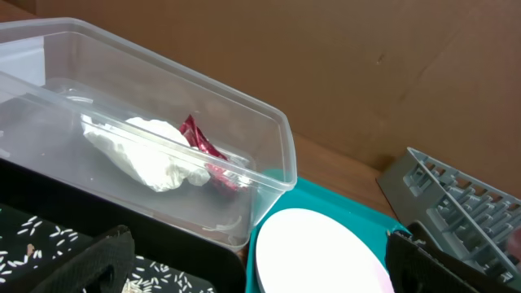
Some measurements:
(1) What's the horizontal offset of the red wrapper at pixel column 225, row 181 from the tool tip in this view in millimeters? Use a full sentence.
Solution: The horizontal offset in the image from the tool tip to the red wrapper at pixel column 225, row 181 is 33 mm left.
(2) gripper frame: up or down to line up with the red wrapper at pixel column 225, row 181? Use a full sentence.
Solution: In the tool frame, pointing straight at the red wrapper at pixel column 225, row 181 requires the gripper to move down.
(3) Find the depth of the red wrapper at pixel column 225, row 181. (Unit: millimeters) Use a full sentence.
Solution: From the lens, the red wrapper at pixel column 225, row 181 is about 245 mm away.
